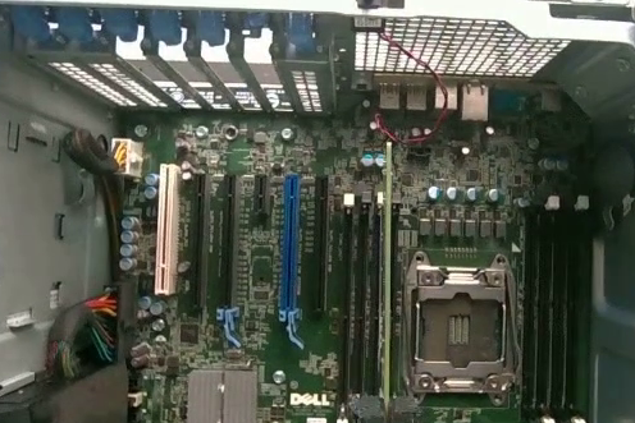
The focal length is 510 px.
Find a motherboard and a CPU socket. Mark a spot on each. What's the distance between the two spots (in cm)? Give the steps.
Motherboard: at (346, 265), depth: about 34.5 cm
CPU socket: at (462, 332), depth: about 34.3 cm
Offset in the image plane: about 9.2 cm
Depth offset = 34.5 - 34.3 = 0.2 cm
Straight-line distance = sqrt(offset in the image plane^2 + depth offset^2) = sqrt(9.2^2 + 0.2^2) = 9.2 cm
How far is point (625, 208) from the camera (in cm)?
31.1
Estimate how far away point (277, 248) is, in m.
0.34
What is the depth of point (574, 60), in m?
0.28
